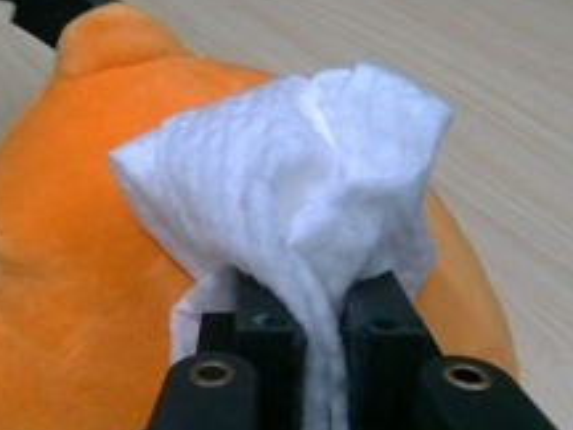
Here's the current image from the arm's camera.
What is the depth value of the spot at pixel (388, 91)?
(A) 4.0 inches
(B) 7.0 inches
(A)
Not the pixel distance, the real one: how far is the spot at pixel (14, 86) from the spot at pixel (279, 35)?
(A) 4.1 inches
(B) 2.8 inches
(C) 6.1 inches
(C)
Tell me if the spot at pixel (558, 269) is beyond 6.1 inches from the camera.
(A) Yes
(B) No
(A)
Please report the distance between the lens and the spot at pixel (531, 27).
(A) 9.8 inches
(B) 22.3 inches
(C) 14.8 inches
(C)
